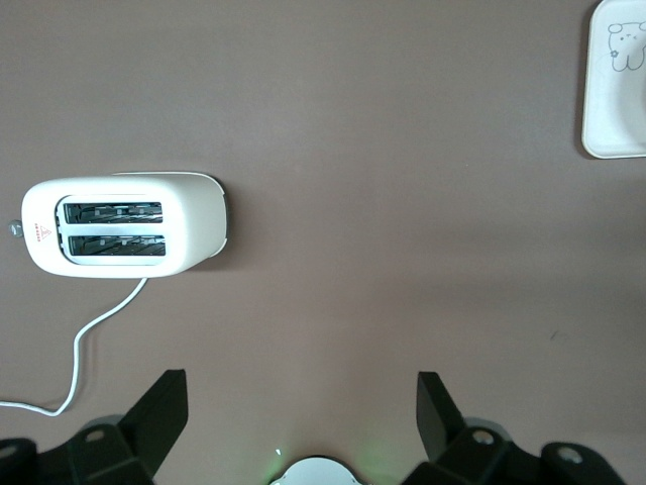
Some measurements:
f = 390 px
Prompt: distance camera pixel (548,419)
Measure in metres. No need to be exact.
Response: Around 0.66m.

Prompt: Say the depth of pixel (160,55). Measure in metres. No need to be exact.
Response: Around 0.59m.

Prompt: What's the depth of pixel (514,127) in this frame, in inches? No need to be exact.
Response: Around 23in.

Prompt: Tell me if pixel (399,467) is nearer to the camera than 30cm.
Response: No.

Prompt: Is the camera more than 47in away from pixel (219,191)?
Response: No.

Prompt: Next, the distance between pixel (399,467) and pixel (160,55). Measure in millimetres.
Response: Around 796mm.

